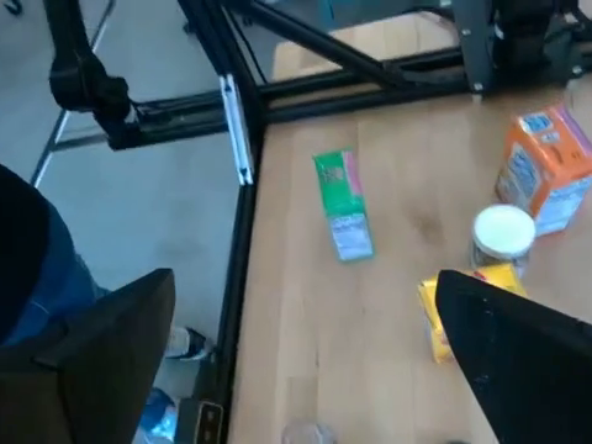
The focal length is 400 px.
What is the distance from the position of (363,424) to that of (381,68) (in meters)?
0.42

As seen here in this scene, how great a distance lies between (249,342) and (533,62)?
481mm

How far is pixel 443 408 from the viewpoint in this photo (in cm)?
38.3

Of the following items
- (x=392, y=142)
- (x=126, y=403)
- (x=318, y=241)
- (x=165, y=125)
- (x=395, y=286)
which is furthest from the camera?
(x=165, y=125)

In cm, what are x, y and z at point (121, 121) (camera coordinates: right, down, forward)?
(-29.5, -17.0, 65.7)

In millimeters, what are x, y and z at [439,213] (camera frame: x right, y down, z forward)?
(167, -10, 478)

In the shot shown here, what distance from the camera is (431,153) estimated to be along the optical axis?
1.708ft

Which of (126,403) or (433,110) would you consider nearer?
(126,403)

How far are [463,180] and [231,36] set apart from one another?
1.109 feet

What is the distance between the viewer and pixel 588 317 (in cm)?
38.8

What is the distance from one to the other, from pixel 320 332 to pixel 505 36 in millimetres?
411

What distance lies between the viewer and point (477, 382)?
3.59 inches

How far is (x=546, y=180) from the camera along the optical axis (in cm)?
34.7

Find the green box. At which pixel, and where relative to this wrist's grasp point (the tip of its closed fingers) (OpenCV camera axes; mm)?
[343,205], offset (40, -34, 268)

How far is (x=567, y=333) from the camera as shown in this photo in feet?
0.23

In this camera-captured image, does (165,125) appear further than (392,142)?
Yes

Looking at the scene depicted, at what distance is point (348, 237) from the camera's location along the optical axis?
0.42 metres

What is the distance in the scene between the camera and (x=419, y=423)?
382 millimetres
